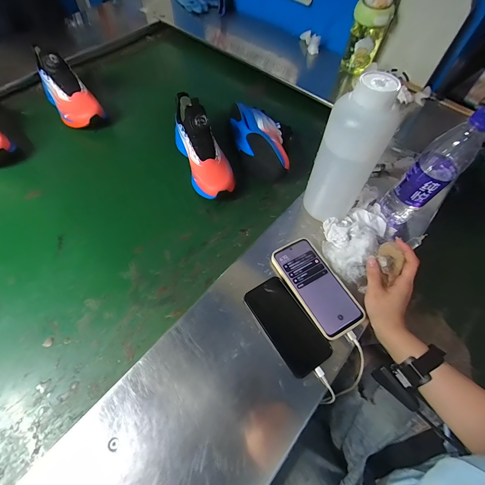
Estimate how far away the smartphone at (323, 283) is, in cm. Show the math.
Edge pixels: (285, 245), (350, 330)
Actual size across the line of sight ≈ 18.1 cm
Apparent size = sqrt((350 - 285)^2 + (330 - 245)^2) = 107 px
Focal length ≈ 270 px
Depth = focal length * actual size / apparent size = 270 * 18.1 / 107 = 45.7 cm
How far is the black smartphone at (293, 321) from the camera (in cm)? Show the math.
Edge pixels: (260, 284), (317, 367)
Actual size across the line of sight ≈ 15.9 cm
Apparent size = sqrt((317 - 260)^2 + (367 - 284)^2) = 101 px
Depth = focal length * actual size / apparent size = 270 * 15.9 / 101 = 42.5 cm
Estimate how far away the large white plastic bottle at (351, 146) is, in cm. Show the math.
Edge pixels: (391, 73), (310, 215)
Actual size across the line of sight ≈ 26.7 cm
Apparent size = sqrt((391 - 310)^2 + (215 - 73)^2) = 163 px
Depth = focal length * actual size / apparent size = 270 * 26.7 / 163 = 44.2 cm
